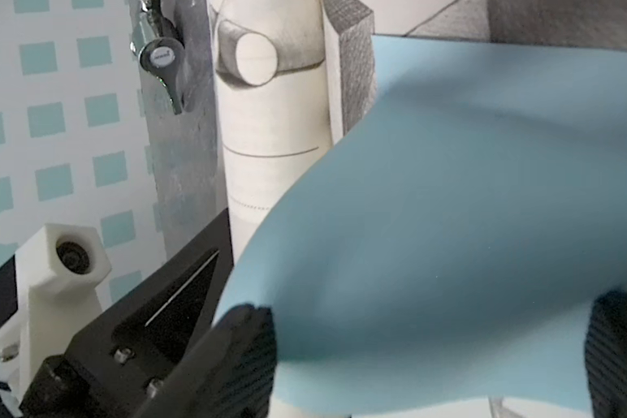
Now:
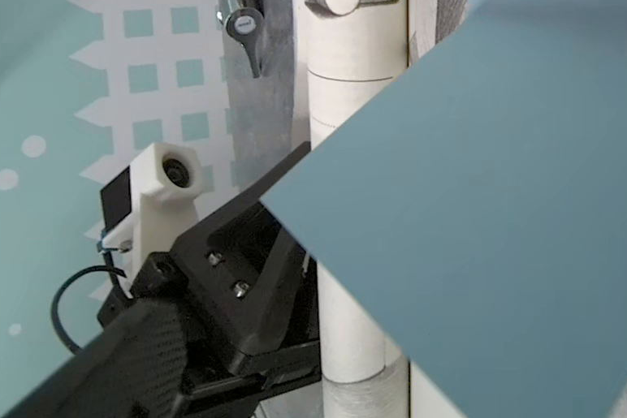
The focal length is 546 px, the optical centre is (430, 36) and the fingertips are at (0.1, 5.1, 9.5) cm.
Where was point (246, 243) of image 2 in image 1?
[162, 332]
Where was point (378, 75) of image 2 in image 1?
[302, 148]
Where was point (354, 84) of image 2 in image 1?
[275, 159]
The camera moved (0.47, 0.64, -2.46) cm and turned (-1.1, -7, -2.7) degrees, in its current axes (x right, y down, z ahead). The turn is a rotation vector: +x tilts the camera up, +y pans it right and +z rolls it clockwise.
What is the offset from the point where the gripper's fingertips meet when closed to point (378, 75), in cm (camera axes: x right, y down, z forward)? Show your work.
In image 1: (302, 148)
Lens distortion: small, but non-square pixels can throw off triangulation
Depth ~ 19.0 cm
Right of the camera = (x - centre x) * depth / focal length = (378 - 430) * 19.0 / 546 = -1.8 cm
Down from the camera = (y - centre y) * depth / focal length = (75 - 36) * 19.0 / 546 = 1.4 cm
Offset = (right, down, depth) - fingertips = (-1.8, 1.4, 19.0) - (0.1, 5.1, 9.5) = (-1.9, -3.7, 9.5) cm
If I closed now, would that point be between the fingertips? no
